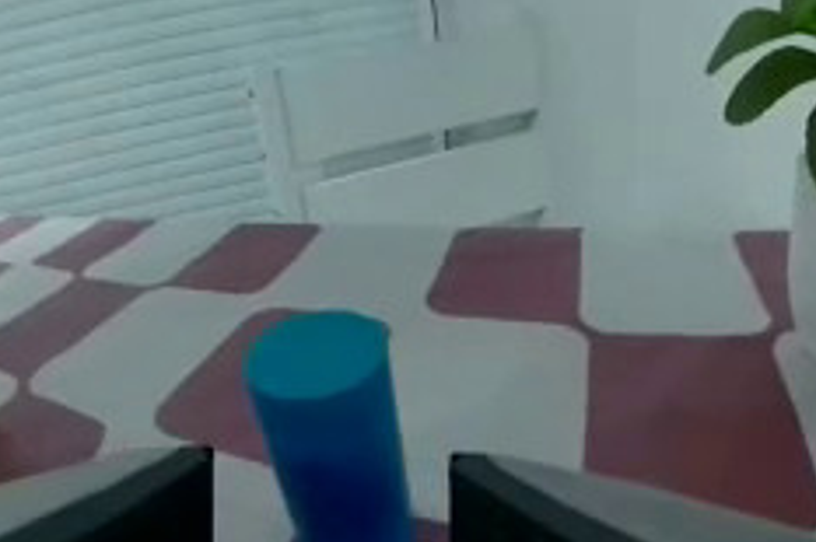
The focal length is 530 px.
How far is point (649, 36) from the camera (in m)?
0.59
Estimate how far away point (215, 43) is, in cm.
56.9
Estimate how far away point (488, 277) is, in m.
0.22
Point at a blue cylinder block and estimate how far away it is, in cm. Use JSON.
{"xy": [334, 445], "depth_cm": 9.2}
